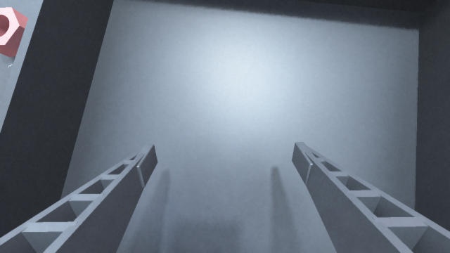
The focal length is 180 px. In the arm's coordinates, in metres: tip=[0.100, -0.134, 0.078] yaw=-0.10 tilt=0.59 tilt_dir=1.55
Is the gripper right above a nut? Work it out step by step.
Nut: pixel (13, 32)
Going straight down, the gripper lands at: (227, 152)
Error right in the image ~ -0.195 m
Error up in the image ~ 0.113 m
Image right, in the arm's axes = (cos(yaw), sin(yaw)) = (cos(-0.10), sin(-0.10)) = (0.995, -0.100)
Image up, in the arm's axes = (-sin(yaw), cos(yaw)) = (0.100, 0.995)
Move = error right * image right + error up * image up = -0.195 * (0.995, -0.100) + 0.113 * (0.100, 0.995) = (-0.183, 0.132) m
New position = tip + move = (0.100, -0.134) + (-0.183, 0.132) = (-0.083, -0.002) m
Length of the move = sqrt((-0.183)**2 + 0.132**2) = 0.226 m
Lined up (within 0.02 m)? 0.226 >= 0.02, so no
